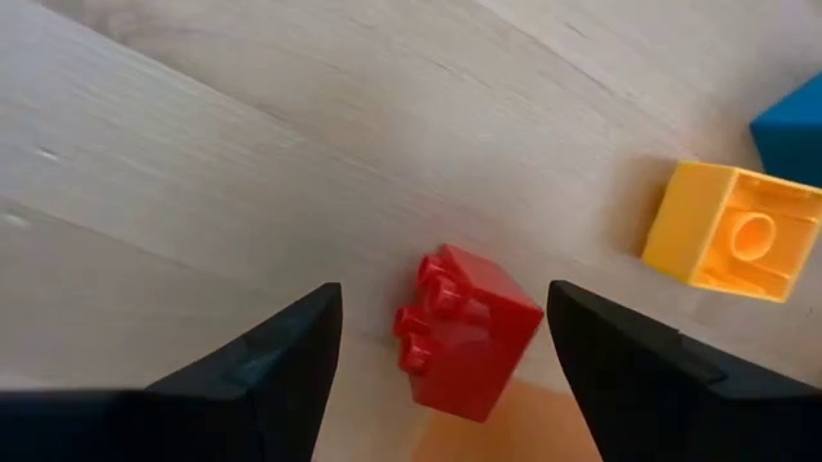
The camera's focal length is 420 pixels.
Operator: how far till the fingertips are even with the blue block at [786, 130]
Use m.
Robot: 0.022 m
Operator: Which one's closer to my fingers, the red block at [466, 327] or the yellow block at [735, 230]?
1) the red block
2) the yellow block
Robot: 1
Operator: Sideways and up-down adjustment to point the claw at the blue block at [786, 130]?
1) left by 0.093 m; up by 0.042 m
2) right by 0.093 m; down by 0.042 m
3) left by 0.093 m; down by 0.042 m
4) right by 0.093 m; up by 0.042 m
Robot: 4
